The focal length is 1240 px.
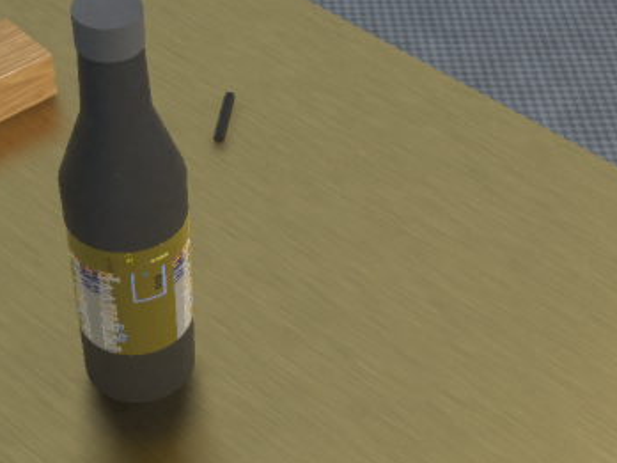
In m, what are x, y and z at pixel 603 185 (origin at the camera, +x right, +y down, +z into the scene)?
(0.192, -0.030, 0.800)

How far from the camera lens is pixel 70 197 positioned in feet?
1.876

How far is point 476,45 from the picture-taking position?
6.928 feet

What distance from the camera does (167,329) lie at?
631mm

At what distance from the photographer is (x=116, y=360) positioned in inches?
25.21

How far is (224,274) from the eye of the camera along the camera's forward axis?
732 mm

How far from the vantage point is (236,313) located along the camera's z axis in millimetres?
711

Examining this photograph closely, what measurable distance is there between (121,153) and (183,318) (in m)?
0.118

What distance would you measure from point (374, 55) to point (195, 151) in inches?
6.41

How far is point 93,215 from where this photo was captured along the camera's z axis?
56.8cm

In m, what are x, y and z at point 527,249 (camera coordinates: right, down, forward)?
(0.134, 0.011, 0.756)

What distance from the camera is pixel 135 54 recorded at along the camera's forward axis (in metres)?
0.527

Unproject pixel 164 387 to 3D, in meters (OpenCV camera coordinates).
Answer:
(-0.077, 0.083, 0.661)

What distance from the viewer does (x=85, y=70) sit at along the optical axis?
0.531 m

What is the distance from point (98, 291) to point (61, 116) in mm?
254
